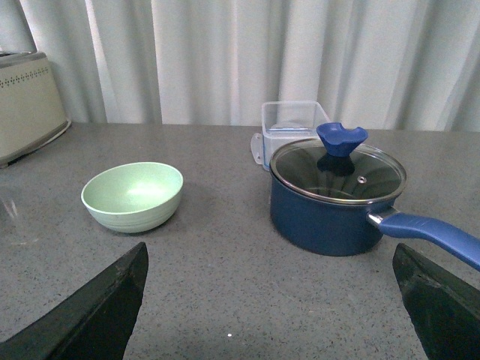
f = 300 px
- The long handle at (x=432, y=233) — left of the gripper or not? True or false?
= False
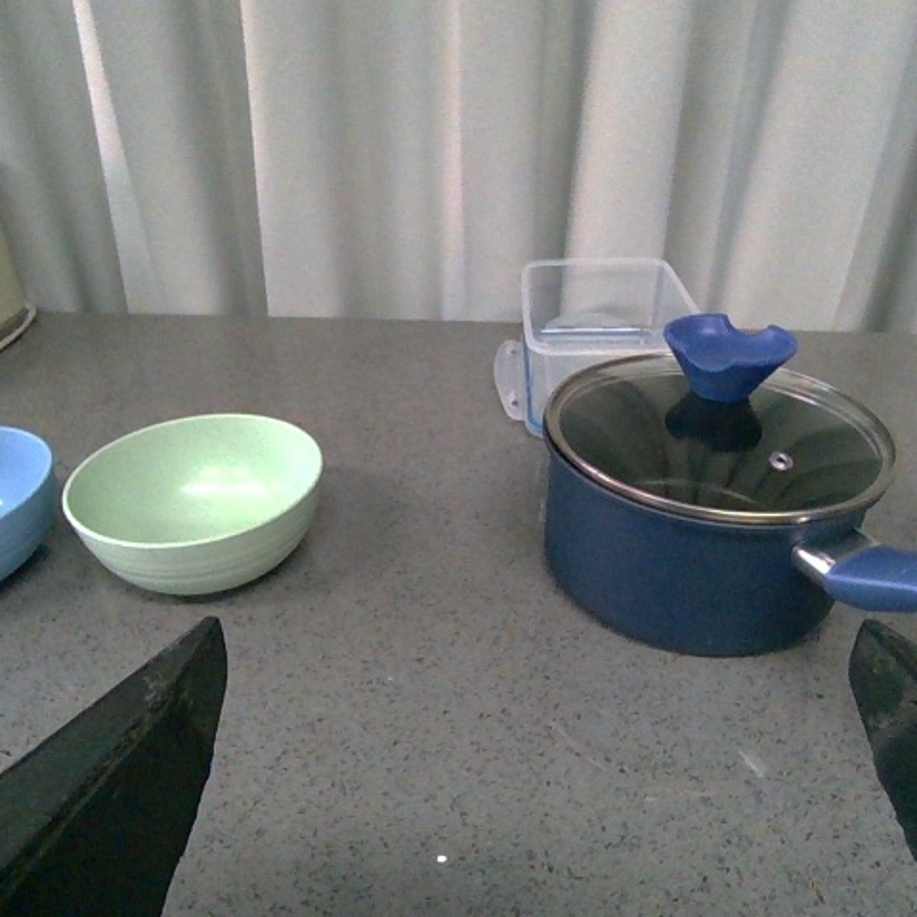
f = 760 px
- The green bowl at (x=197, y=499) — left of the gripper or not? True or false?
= True
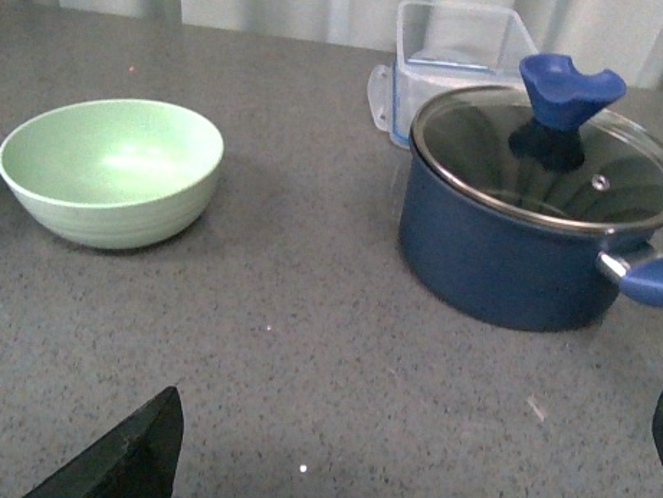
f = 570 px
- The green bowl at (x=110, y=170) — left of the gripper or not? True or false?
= True
